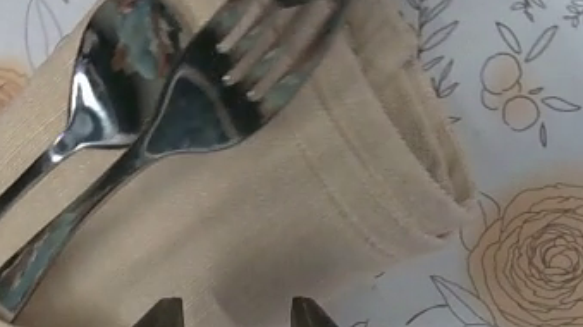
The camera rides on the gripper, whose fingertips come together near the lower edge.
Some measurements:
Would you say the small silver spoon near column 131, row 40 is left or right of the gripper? left
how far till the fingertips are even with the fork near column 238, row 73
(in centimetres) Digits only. 2.5
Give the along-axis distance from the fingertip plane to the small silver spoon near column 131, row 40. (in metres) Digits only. 0.065
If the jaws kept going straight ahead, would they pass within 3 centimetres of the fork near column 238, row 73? no
